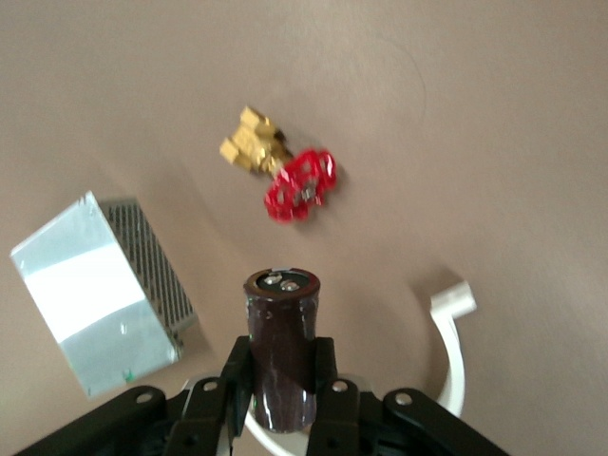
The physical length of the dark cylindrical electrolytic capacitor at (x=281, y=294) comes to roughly 2.6 inches.
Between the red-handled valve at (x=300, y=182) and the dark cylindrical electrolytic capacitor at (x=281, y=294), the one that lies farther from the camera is the red-handled valve.
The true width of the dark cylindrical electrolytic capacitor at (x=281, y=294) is 1.0 inches.
